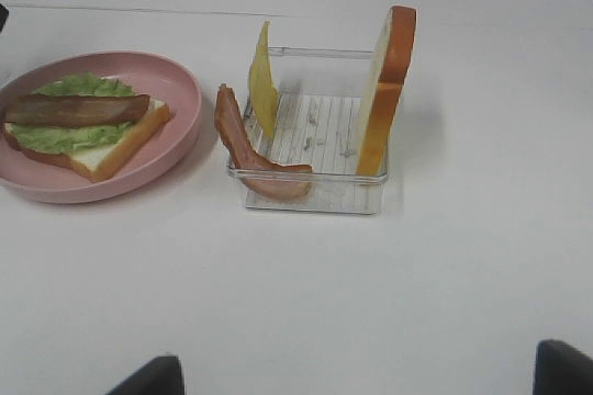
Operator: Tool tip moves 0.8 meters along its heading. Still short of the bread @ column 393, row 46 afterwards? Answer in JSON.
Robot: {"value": false}
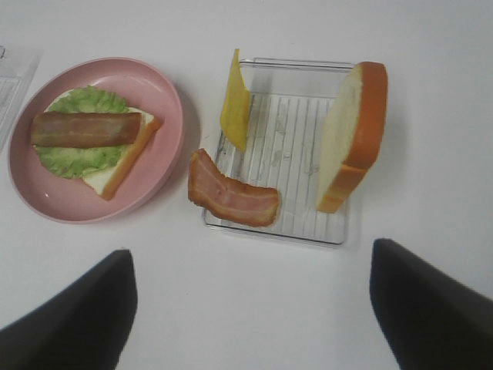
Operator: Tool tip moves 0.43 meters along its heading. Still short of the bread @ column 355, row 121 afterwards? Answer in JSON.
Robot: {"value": false}
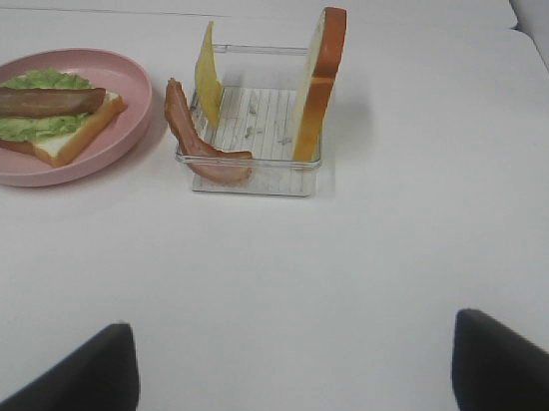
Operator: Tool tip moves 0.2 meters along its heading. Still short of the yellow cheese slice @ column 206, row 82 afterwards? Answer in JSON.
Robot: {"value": true}
